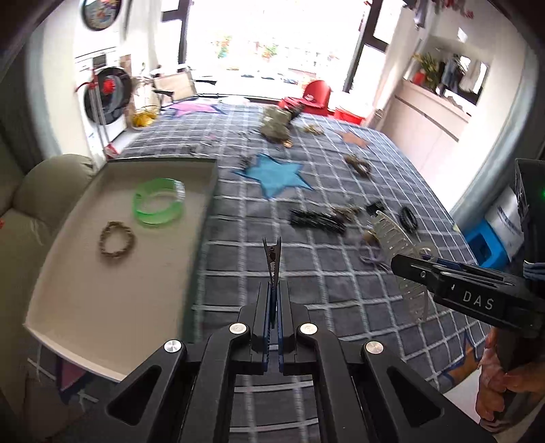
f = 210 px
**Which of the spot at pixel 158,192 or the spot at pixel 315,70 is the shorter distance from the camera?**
The spot at pixel 158,192.

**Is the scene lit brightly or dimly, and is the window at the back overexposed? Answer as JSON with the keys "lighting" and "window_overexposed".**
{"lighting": "bright", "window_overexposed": true}

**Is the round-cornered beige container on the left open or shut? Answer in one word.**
Open

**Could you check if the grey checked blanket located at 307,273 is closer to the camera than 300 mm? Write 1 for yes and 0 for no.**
1

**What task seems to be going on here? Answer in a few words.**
sorting small objects into a container

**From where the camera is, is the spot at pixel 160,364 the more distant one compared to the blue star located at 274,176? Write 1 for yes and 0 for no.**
0

